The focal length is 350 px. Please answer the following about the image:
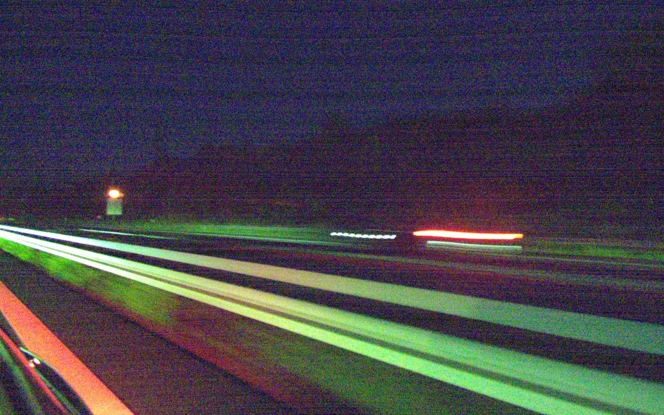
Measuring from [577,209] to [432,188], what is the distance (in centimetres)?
981

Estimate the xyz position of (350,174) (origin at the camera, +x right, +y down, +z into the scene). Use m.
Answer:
(2.37, -3.11, 34.22)

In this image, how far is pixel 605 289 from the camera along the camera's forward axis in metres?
3.87

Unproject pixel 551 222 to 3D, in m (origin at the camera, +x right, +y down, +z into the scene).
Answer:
(13.89, 0.95, 21.29)

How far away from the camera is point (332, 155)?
1441 inches

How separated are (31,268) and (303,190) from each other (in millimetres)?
28912

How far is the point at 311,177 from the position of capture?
39039mm

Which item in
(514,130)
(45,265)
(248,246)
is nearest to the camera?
(248,246)

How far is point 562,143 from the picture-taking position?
2273 cm

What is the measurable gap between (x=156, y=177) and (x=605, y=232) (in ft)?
221

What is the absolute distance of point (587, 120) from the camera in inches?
893

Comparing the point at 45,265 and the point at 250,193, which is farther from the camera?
the point at 250,193

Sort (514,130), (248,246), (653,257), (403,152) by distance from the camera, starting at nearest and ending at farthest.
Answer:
(248,246) < (653,257) < (514,130) < (403,152)

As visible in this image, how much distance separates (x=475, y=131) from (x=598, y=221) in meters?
12.8

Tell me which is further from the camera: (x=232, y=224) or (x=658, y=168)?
(x=232, y=224)

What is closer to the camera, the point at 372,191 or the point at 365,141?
the point at 372,191

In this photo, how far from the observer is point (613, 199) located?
1972cm

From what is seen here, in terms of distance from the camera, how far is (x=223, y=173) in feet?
159

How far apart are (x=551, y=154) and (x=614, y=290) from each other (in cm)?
2238

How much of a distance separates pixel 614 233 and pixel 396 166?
16645 mm

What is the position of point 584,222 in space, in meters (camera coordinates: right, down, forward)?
(15.15, 0.95, 20.31)

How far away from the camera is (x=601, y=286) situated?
3.92 m

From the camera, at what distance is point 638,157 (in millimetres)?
19648
